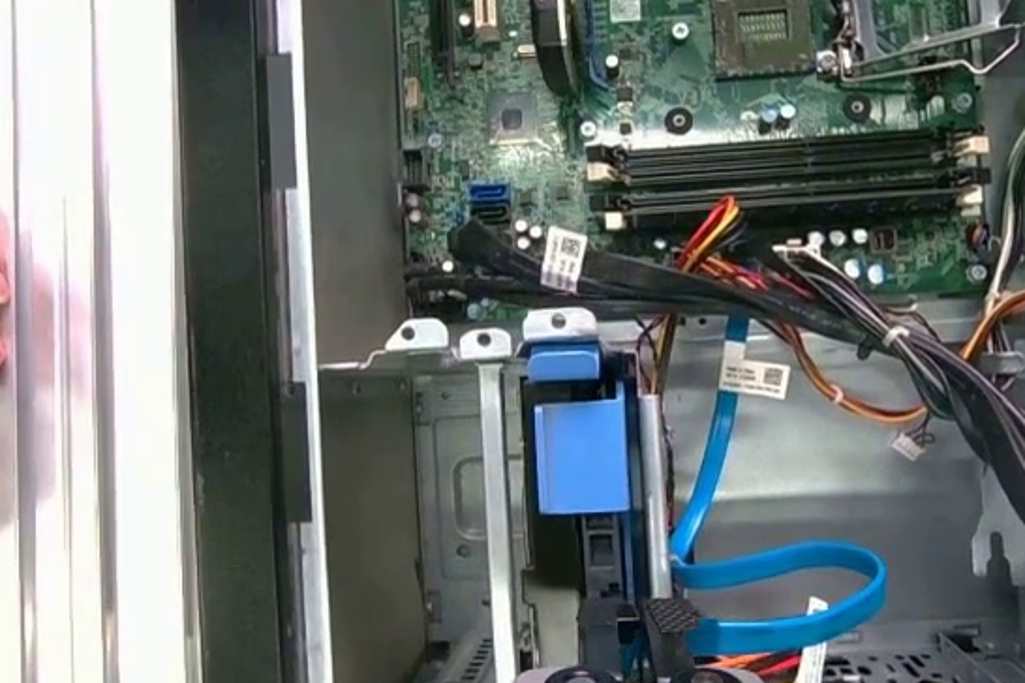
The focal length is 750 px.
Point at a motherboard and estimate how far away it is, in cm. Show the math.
Location: (622, 53)
Edge pixels: (400, 92), (977, 92)
Span in the image = 977 − 400 = 577 px
Real span ≈ 24.3 cm
Depth = focal length × real span / span in the image = 750 × 24.3 / 577 = 31.6 cm
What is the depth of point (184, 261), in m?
0.17
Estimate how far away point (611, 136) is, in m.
0.32
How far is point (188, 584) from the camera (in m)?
0.34
